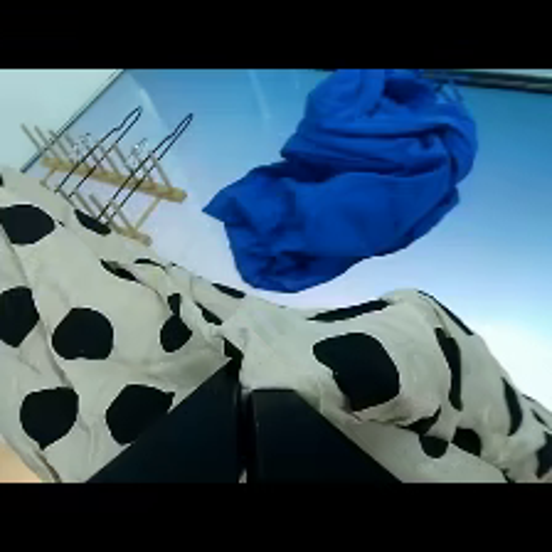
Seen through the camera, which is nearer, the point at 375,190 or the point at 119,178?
the point at 375,190

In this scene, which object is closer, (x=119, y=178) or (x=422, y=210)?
(x=422, y=210)

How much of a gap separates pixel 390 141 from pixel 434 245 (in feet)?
0.473

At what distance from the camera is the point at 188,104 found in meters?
1.055

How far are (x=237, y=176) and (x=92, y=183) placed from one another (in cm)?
27.5

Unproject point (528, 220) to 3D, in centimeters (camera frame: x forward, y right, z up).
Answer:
(68.8, 34.9, 10.3)

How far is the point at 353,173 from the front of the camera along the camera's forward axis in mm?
724

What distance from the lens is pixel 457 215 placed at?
723 mm

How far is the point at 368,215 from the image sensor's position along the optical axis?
2.307ft

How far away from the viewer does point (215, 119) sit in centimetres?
100.1

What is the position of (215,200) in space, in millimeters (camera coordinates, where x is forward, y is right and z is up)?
(847, -36, 157)

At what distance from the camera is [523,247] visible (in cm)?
66.7

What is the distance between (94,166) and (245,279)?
41.0 cm

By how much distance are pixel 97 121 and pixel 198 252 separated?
0.455 metres

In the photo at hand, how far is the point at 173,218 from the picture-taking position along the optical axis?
887 millimetres

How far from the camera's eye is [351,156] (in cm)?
74.2

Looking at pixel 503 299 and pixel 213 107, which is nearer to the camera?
pixel 503 299

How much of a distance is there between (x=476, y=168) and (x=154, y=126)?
0.574 m

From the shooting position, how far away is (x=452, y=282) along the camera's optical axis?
26.44 inches

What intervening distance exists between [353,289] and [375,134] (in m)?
0.206

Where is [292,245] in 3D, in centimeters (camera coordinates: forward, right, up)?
(74.1, 6.8, 7.9)
